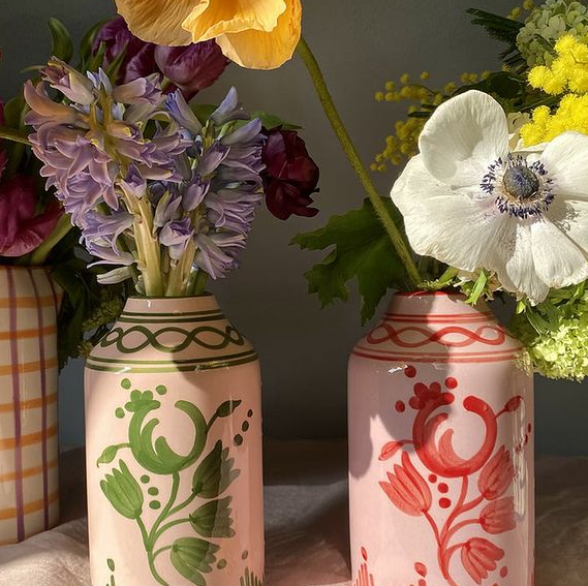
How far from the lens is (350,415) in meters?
0.61

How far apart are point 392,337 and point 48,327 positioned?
1.09ft

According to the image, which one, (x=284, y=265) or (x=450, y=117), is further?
(x=284, y=265)

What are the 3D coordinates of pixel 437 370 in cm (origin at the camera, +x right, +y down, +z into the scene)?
(10, 5, 57)

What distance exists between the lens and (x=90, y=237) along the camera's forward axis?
581mm

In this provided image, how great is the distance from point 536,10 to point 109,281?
0.40 metres

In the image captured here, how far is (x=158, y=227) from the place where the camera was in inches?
22.9

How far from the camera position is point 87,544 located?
28.3 inches

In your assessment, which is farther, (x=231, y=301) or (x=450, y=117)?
(x=231, y=301)

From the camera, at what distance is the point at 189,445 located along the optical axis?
574 mm

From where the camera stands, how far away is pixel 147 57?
0.70 m

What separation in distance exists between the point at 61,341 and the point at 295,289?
273 millimetres

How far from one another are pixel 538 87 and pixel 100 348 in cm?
35

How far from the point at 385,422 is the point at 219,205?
0.61 ft

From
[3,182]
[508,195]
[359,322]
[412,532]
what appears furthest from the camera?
[359,322]

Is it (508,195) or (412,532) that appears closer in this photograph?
(508,195)

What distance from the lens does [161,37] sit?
1.79 feet

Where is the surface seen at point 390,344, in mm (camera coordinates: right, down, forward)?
(66, 36, 588)

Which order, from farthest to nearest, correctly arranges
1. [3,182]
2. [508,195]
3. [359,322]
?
[359,322] > [3,182] > [508,195]

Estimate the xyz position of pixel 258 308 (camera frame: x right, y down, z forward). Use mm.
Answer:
(-40, 18, 961)

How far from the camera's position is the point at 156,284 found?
0.61 metres

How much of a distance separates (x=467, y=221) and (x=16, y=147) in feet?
1.39

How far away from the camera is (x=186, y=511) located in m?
0.58
